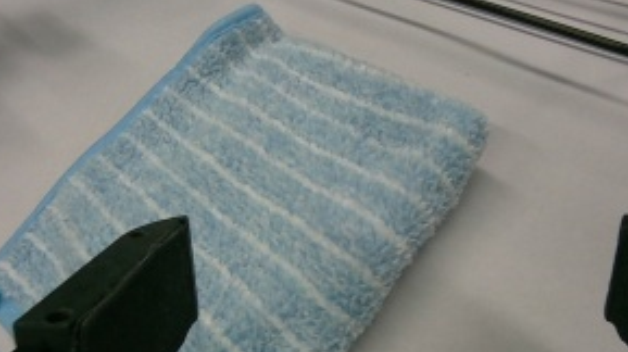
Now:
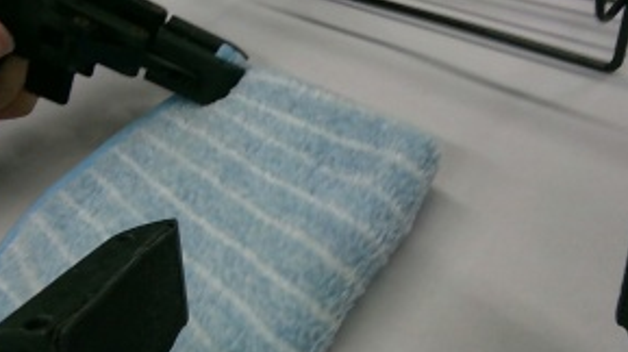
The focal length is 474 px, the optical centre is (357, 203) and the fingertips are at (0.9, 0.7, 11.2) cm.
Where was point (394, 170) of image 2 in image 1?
[445, 144]
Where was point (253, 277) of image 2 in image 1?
[302, 242]
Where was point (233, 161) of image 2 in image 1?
[278, 131]
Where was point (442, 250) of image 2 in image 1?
[486, 224]
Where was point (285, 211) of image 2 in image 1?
[333, 181]
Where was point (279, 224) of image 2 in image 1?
[328, 193]
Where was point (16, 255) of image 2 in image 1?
[55, 216]
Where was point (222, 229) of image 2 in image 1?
[268, 196]
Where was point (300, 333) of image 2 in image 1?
[353, 298]
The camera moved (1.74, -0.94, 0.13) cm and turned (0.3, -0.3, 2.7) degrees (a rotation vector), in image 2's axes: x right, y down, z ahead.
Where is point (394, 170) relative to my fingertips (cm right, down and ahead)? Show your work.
Same point in image 1: (445, 144)
Lens distortion: small
Without the rotation = (445, 144) rotated by (-0.3, 0.3, -2.7) degrees = (445, 142)
Parallax in x = 445 - 394 = 51 px
Pixels from centre = 445 - 357 = 88 px
Depth = (focal length · move right - pixels from centre · move ahead) / parallax = (474 · 1.74 - 88 · 0.13) / 51 = (824.76 - 11.44) / 51 = 813.32 / 51 = 15.9 cm
Right of the camera = (x - centre x) · depth / focal length = (394 - 357) · 15.9 / 474 = 1.2 cm
Down from the camera = (y - centre y) · depth / focal length = (170 - 203) · 15.9 / 474 = -1.1 cm
From the fingertips = (right, down, depth) - fingertips = (1.2, -1.1, 15.9) - (0.9, 0.7, 11.2) = (0.3, -1.8, 4.7) cm
Between the fingers? no
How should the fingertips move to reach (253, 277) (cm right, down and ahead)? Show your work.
Same point in image 1: (302, 242)
Lens distortion: small
Without the rotation = (302, 242) rotated by (-0.3, 0.3, -2.7) degrees = (306, 247)
Parallax in x = 306 - 253 = 53 px
Pixels from centre = 306 - 357 = -51 px
Depth = (focal length · move right - pixels from centre · move ahead) / parallax = (474 · 1.74 - (-51) · 0.13) / 53 = (824.76 - (-6.63)) / 53 = 831.39 / 53 = 15.7 cm
Right of the camera = (x - centre x) · depth / focal length = (253 - 357) · 15.7 / 474 = -3.4 cm
Down from the camera = (y - centre y) · depth / focal length = (277 - 203) · 15.7 / 474 = 2.5 cm
From the fingertips = (right, down, depth) - fingertips = (-3.4, 2.5, 15.7) - (0.9, 0.7, 11.2) = (-4.3, 1.8, 4.5) cm
Between the fingers? no
